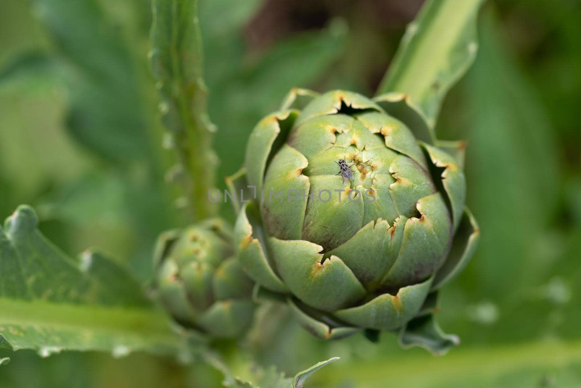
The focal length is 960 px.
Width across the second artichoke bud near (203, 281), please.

4.6 cm

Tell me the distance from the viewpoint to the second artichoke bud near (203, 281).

37.0 cm

